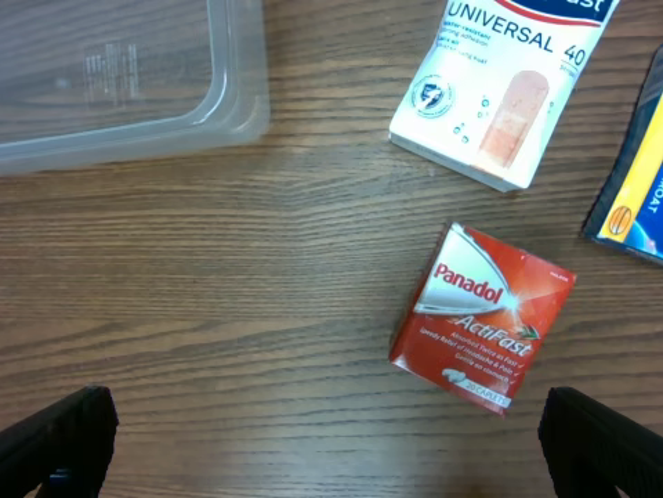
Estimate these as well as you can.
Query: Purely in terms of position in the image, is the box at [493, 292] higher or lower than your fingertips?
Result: higher
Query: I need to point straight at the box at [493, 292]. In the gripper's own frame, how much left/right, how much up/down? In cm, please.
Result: right 9.1 centimeters; down 5.0 centimeters
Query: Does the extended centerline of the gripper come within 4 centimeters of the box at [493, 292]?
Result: no
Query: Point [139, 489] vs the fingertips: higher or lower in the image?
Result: lower
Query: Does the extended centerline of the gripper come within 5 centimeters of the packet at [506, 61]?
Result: no
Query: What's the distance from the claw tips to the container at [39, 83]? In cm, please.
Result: roughly 33.8 centimeters
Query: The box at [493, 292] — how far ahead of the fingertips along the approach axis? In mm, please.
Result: roughly 137 millimeters
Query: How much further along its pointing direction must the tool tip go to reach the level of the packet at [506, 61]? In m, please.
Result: roughly 0.167 meters
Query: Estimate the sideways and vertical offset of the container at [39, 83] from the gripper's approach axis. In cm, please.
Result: left 20.4 centimeters; up 4.6 centimeters
